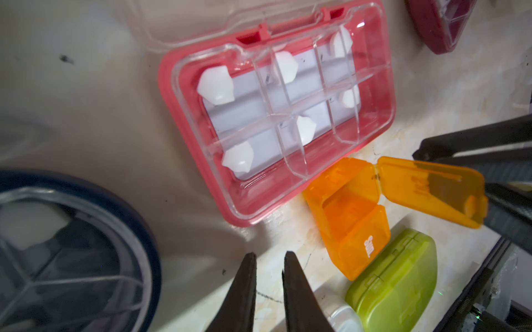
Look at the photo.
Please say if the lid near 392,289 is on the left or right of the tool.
right
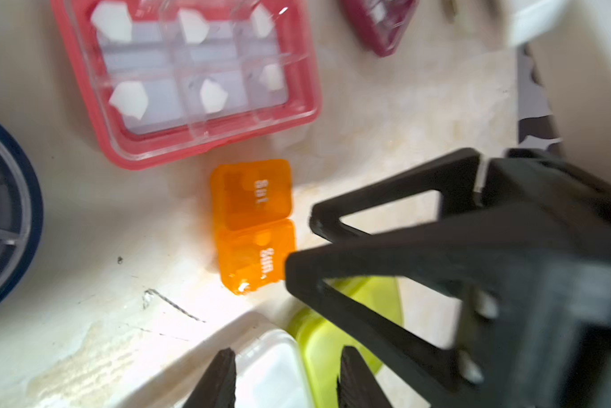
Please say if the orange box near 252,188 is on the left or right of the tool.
left
